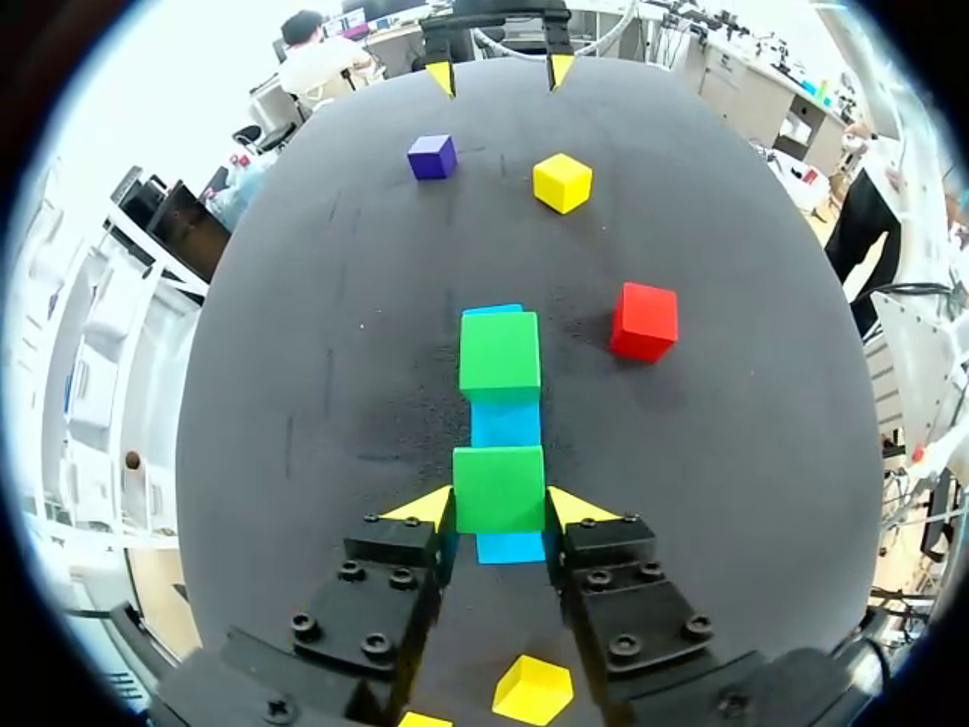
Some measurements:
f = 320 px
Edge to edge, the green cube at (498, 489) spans 3cm.
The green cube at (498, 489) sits 10cm from the camera.
